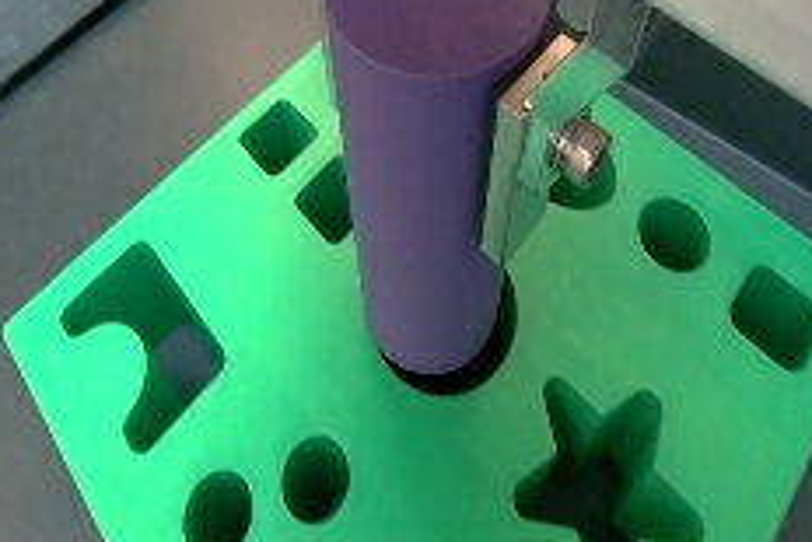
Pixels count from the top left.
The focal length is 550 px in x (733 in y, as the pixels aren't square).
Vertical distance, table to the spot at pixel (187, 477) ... 4.9 centimeters
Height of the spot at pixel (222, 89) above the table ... 0.0 centimeters
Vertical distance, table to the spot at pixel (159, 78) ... 0.0 centimeters
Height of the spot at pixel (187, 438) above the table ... 4.8 centimeters
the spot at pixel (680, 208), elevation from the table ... 4.6 centimeters
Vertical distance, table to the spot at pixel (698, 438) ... 4.9 centimeters
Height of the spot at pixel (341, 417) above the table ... 4.9 centimeters
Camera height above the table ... 21.8 centimeters
